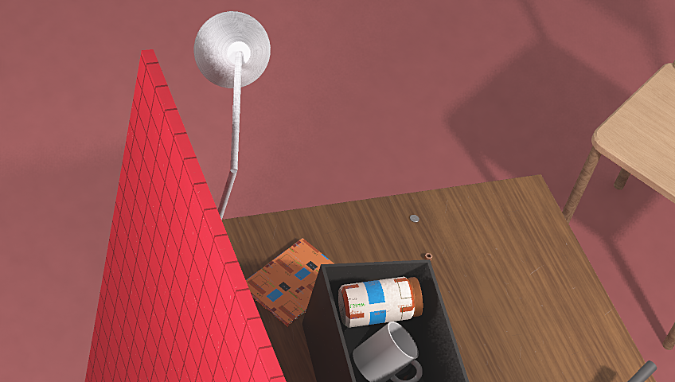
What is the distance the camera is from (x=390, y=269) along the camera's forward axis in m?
2.978

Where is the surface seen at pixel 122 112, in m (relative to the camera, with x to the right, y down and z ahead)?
(-0.560, -0.205, 4.453)

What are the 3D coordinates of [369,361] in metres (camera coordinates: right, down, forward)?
(0.055, 0.290, 2.901)

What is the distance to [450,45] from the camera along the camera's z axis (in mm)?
4898

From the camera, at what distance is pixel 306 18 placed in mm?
4845

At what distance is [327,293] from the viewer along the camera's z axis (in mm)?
2900

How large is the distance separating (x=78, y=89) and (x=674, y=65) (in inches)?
60.70

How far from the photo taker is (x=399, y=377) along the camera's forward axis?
2977 millimetres

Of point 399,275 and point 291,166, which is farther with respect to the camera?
point 291,166

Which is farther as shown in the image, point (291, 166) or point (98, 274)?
point (291, 166)

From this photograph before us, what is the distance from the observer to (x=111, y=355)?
322.5 centimetres

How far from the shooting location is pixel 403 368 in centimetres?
298.8

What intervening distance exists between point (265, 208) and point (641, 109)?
0.974 meters

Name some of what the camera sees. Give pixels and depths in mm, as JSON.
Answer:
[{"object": "jar", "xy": [380, 301], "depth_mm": 2881}, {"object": "mug", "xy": [387, 354], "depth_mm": 2888}]

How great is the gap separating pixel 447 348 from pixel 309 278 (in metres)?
0.339

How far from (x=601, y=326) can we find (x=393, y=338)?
46.6cm

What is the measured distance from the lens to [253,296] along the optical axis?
307.2 centimetres

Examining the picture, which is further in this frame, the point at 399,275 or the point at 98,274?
the point at 98,274
